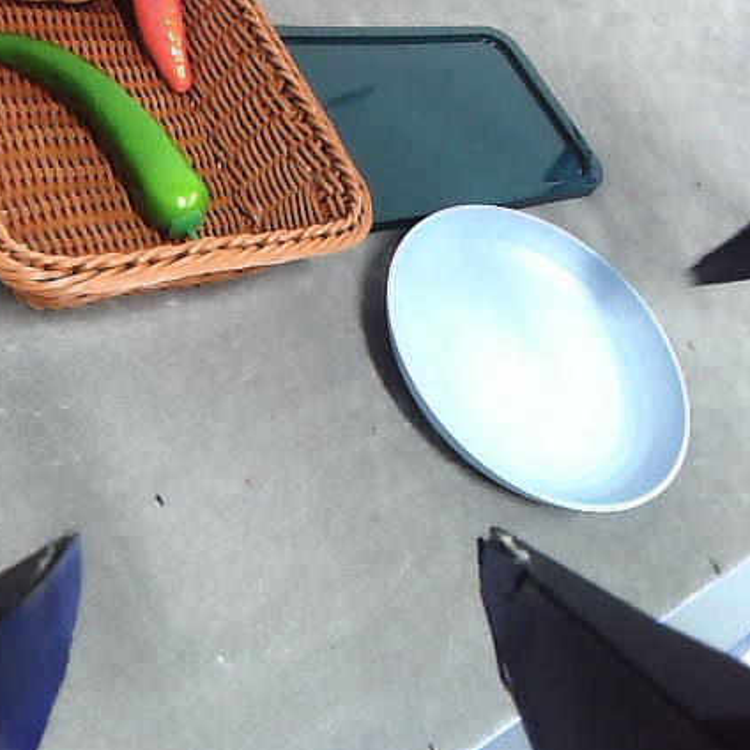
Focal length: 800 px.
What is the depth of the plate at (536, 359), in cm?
44.1
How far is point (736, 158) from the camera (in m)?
0.699
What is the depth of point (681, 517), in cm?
46.8
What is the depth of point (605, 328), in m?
0.517
